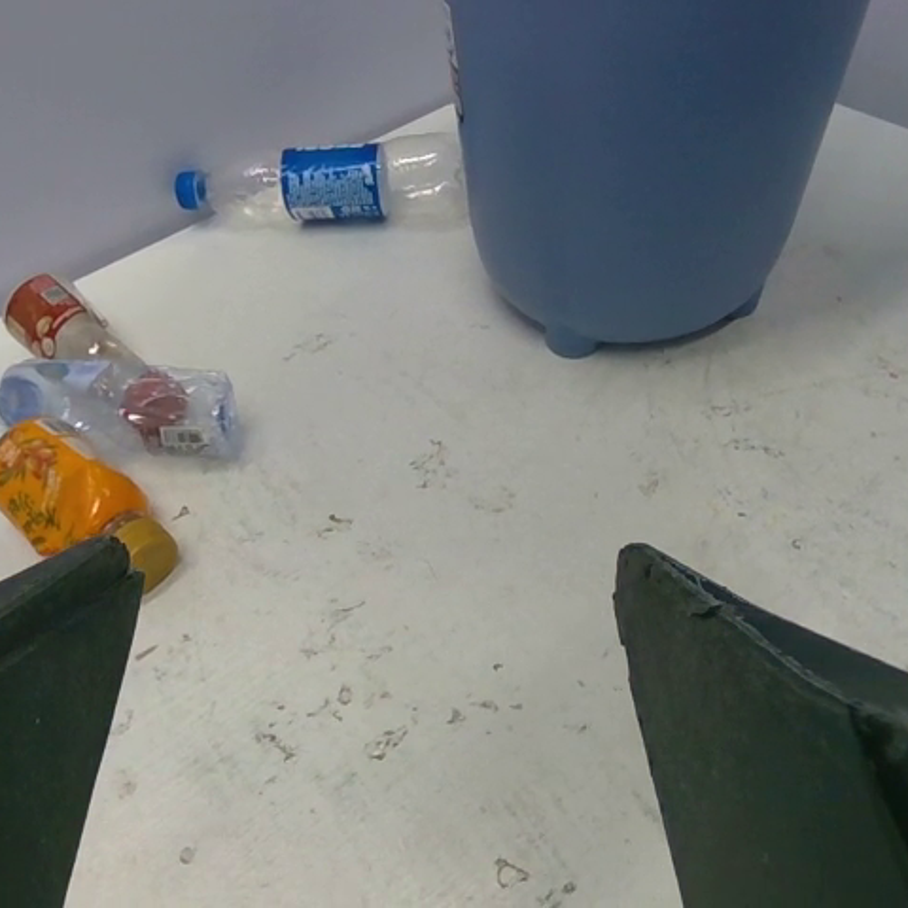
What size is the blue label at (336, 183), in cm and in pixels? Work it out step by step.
Real size ≈ 7.5 cm
Edges: (283, 186), (379, 181)
Size in pixels = √((379 - 283)² + (186 - 181)²) = 96 px
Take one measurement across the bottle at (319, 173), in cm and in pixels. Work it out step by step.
Real size ≈ 5.3 cm
Edges: (319, 147), (319, 219)
Size in pixels = 219 - 147 = 72 px
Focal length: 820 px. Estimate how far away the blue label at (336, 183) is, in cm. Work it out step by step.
Distance from the camera = focal length × real size / size in pixels = 820 × 7.5 / 96 = 64.1 cm
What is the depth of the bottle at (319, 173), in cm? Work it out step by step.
Distance from the camera = focal length × real size / size in pixels = 820 × 5.3 / 72 = 60.4 cm
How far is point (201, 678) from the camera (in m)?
0.419
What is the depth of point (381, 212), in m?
0.644
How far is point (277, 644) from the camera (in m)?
0.427
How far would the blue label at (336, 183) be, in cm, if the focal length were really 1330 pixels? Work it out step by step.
Distance from the camera = focal length × real size / size in pixels = 1330 × 7.5 / 96 = 103.9 cm
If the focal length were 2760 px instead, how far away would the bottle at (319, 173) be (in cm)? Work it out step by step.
Distance from the camera = focal length × real size / size in pixels = 2760 × 5.3 / 72 = 203.2 cm
